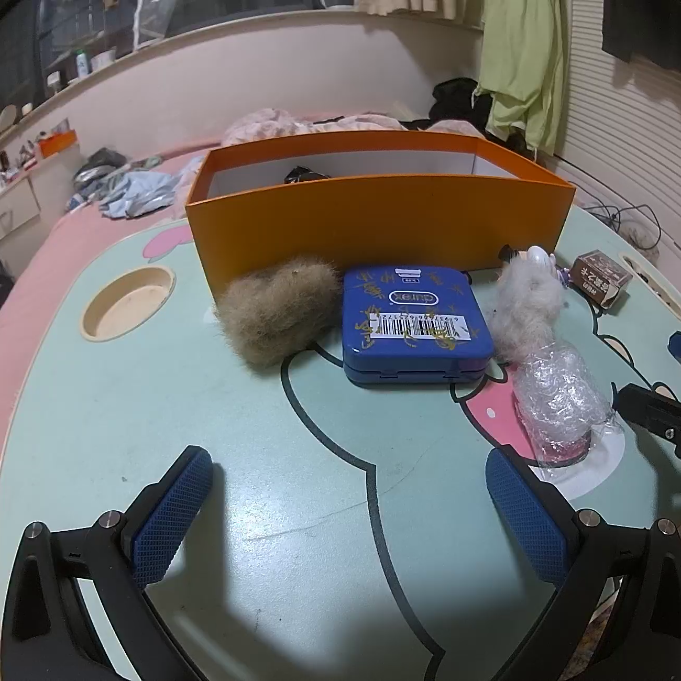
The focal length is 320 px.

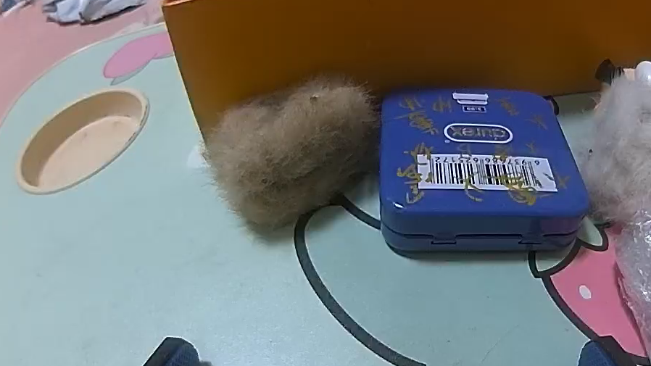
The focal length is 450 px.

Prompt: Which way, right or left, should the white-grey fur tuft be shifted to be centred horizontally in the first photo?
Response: Left

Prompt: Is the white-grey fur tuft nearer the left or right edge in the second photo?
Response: Right

